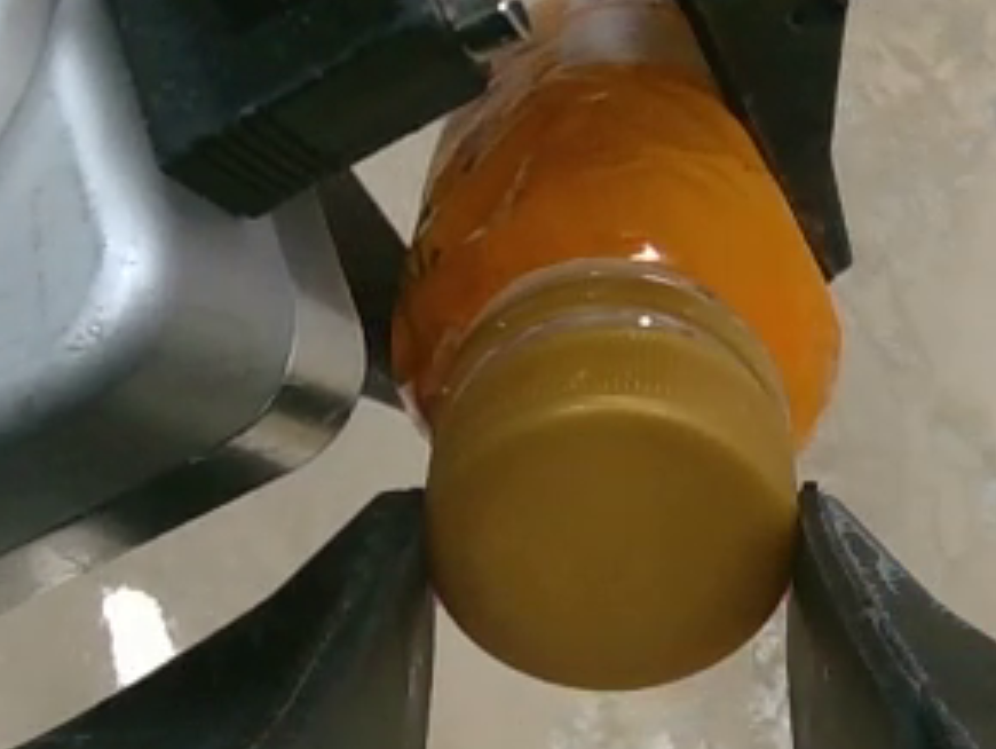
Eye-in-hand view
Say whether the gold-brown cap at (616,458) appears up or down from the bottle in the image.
down
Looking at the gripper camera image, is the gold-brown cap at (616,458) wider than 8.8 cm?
No.
